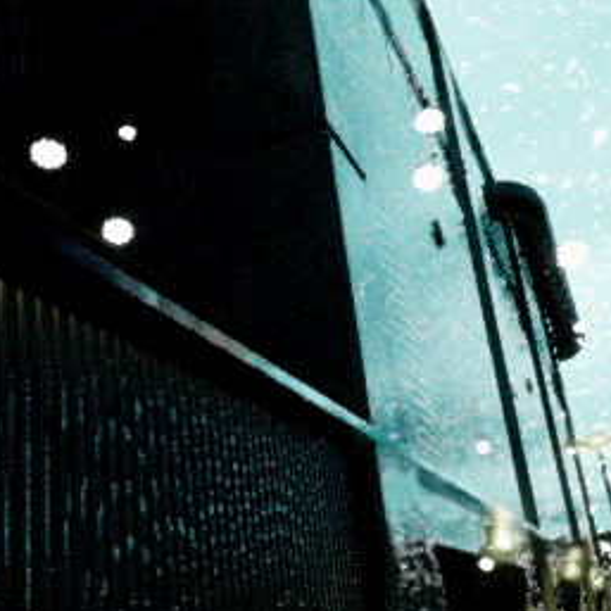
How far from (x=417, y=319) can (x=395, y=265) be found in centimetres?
69

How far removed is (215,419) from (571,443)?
26.1m

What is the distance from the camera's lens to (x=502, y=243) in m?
21.2

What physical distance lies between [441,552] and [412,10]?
11202 mm

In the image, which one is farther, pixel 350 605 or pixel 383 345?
pixel 383 345

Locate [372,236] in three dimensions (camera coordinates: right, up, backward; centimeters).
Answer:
(57, 54, -642)

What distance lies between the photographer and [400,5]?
1365 centimetres

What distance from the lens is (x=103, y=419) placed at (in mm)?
2764

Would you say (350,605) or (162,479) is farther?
(350,605)

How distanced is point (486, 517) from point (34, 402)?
7.27m

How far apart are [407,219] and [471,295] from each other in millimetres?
3950

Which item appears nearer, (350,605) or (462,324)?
(350,605)

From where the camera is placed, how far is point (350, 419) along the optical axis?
4.48 m

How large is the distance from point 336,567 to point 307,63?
3951 mm

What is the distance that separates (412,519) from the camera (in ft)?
17.3

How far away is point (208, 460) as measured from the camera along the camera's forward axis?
3352 mm

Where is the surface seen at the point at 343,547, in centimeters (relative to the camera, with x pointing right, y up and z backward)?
(24, -150, -451)

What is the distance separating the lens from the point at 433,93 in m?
14.9

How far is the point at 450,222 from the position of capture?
12.6m

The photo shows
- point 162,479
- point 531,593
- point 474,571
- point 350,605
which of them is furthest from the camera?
point 531,593

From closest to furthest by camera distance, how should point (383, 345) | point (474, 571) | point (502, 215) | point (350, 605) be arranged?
point (350, 605) < point (383, 345) < point (474, 571) < point (502, 215)

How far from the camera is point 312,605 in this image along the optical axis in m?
3.89

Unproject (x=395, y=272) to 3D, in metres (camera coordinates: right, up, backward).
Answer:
(0.94, 0.30, -7.88)
